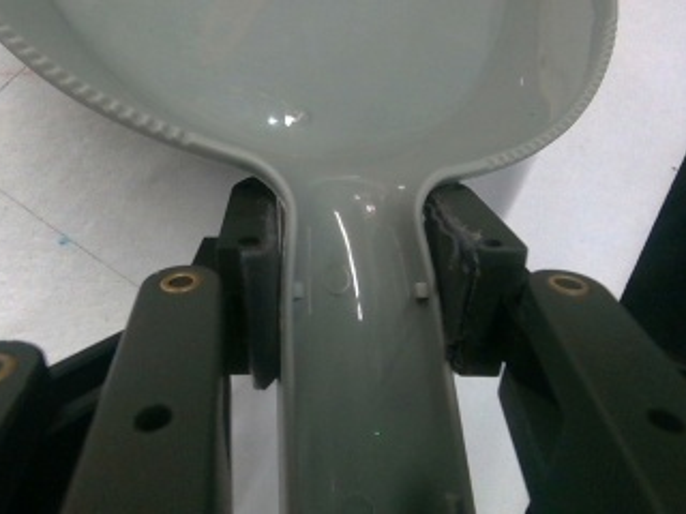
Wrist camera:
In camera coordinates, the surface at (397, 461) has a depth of 0.08 m.
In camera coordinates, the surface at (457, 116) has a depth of 0.13 m.
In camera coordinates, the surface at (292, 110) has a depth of 0.12 m.
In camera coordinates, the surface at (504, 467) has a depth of 0.14 m.
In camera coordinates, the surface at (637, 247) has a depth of 0.17 m.
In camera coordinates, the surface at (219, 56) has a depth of 0.12 m.
